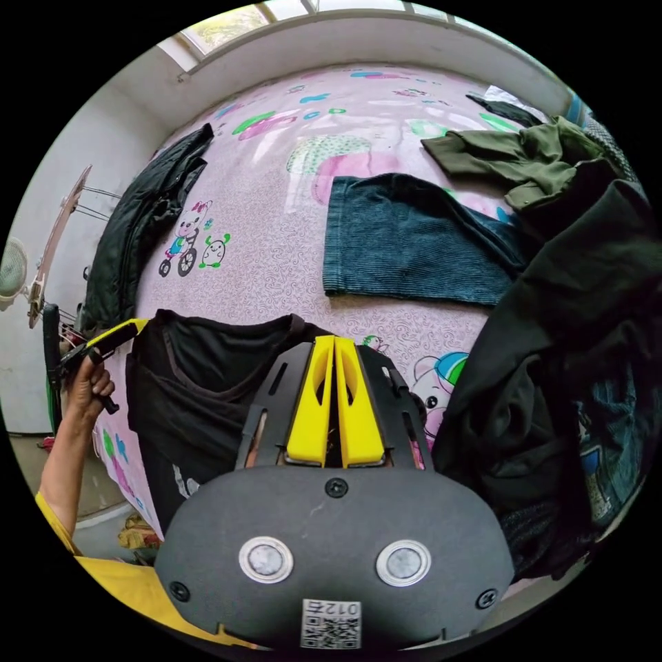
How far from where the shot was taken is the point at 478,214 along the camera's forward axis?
21.7 cm

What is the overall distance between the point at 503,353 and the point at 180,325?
522 mm

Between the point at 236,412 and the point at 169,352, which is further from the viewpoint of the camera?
the point at 169,352

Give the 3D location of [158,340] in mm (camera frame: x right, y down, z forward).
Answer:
(-378, 7, 329)

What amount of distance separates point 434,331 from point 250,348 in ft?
0.821

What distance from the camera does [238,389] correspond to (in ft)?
0.844

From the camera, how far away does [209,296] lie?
1.018ft

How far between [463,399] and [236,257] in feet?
1.313

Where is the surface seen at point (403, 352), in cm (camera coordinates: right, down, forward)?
(9.1, 1.8, 23.1)

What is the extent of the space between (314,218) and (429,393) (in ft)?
1.011

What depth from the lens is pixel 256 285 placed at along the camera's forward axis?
11.34 inches

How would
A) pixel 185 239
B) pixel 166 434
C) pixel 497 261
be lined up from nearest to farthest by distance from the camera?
pixel 497 261
pixel 166 434
pixel 185 239

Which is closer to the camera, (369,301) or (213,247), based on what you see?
(369,301)

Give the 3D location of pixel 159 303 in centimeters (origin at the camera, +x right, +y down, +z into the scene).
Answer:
(-41.0, -8.2, 35.5)

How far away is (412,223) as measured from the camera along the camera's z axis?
236 mm

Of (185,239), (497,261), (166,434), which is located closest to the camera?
(497,261)

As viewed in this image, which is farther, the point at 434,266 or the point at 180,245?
the point at 180,245

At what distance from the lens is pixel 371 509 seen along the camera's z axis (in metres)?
0.038

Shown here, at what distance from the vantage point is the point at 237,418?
24.7cm

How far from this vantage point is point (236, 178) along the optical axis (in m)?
0.349

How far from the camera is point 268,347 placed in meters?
0.259

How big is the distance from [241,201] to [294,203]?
0.460 ft

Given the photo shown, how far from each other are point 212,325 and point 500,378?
41.6 centimetres
